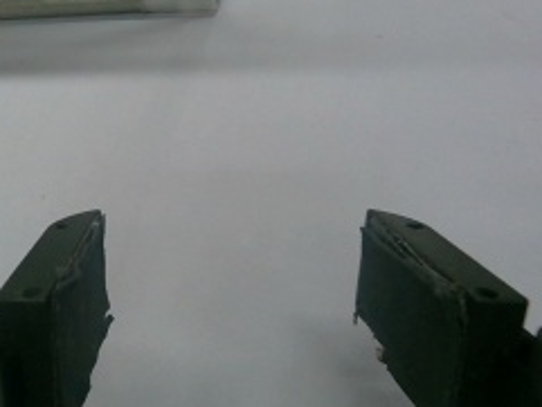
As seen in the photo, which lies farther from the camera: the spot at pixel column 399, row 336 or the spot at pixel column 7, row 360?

The spot at pixel column 399, row 336.

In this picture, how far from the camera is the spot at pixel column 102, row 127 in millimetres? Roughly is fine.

178 millimeters.

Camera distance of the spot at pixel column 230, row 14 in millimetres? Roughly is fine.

216 millimeters.

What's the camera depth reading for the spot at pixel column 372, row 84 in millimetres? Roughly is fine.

184 millimeters.

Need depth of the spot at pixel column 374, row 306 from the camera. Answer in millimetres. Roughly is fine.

95 millimeters.

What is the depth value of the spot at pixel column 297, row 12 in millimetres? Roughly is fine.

213 millimeters.

